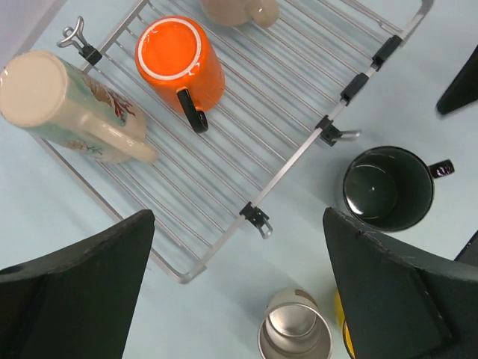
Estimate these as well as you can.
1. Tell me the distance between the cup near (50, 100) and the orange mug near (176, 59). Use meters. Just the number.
0.125
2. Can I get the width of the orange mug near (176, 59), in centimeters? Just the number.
7.9
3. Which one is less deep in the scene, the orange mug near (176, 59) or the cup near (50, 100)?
cup
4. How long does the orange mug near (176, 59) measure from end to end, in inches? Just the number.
4.4
